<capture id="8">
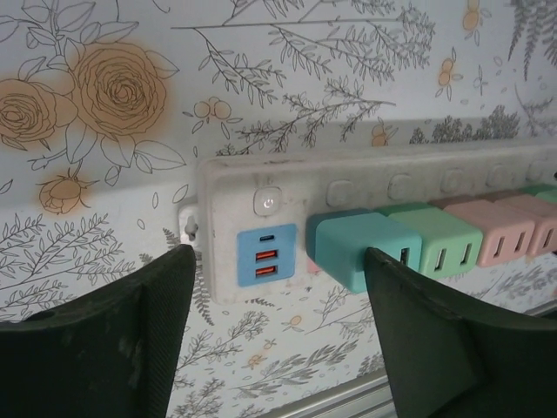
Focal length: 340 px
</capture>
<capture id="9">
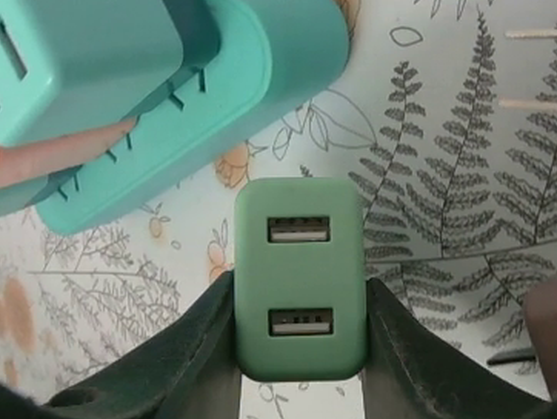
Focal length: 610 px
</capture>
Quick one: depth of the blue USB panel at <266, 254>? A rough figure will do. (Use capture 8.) 7 inches
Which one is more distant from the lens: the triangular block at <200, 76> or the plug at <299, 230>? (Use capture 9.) the triangular block
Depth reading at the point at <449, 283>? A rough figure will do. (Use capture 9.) 6 inches
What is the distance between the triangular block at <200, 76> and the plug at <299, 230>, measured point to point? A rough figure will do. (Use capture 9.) 2 inches
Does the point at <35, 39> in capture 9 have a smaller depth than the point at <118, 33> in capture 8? yep
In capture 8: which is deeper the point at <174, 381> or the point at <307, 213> the point at <174, 381>
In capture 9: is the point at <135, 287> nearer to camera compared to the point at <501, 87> nope
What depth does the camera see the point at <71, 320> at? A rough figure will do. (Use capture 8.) 3 inches
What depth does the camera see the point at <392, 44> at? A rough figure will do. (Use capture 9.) 6 inches
